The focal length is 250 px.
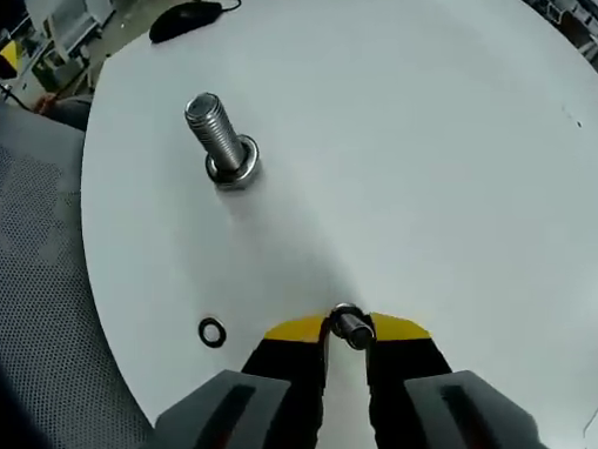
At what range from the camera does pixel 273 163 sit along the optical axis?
165mm

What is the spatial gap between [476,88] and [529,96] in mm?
97

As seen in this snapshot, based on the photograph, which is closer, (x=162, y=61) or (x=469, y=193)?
(x=469, y=193)

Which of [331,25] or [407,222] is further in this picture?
[331,25]

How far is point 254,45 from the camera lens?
0.682 ft

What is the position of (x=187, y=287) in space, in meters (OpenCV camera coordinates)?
(-0.073, 0.041, 0.147)

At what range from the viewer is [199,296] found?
0.14 m

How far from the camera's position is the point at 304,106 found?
0.18 metres

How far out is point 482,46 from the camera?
0.20 metres

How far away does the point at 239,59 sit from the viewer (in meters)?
0.20

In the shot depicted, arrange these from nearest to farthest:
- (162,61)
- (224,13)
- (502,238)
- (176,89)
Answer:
(502,238) → (176,89) → (162,61) → (224,13)

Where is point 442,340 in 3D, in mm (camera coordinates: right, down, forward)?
(85, 74, 123)

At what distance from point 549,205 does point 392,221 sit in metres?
0.16

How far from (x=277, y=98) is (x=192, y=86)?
0.311ft

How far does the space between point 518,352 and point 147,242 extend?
28.4cm

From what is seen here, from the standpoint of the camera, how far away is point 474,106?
16.7 centimetres

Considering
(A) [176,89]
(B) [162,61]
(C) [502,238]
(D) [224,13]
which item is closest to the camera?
(C) [502,238]

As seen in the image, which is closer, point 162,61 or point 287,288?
point 287,288

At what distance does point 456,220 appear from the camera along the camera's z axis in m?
0.14

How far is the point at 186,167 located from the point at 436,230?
0.18 m

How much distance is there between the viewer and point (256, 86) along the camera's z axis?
7.39 inches

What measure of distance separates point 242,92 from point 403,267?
0.18m

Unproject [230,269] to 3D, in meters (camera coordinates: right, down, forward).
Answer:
(-0.042, 0.028, 0.148)
